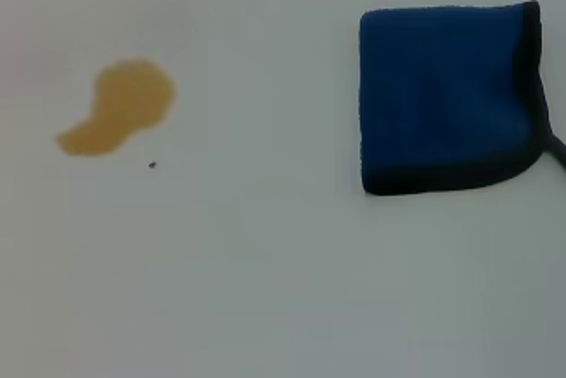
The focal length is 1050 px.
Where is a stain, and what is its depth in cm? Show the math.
Pixel: (134, 91)
Edge pixels: (58, 141), (166, 75)
Span in pixels = sqrt((166 - 58)^2 + (141 - 75)^2) = 127 px
Physical span: about 7.3 cm
Distance = focal length * physical span / span in pixels = 1050 * 7.3 / 127 = 60.4 cm
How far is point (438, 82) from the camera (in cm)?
60.1
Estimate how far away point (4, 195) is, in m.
0.591
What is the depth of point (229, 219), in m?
0.573
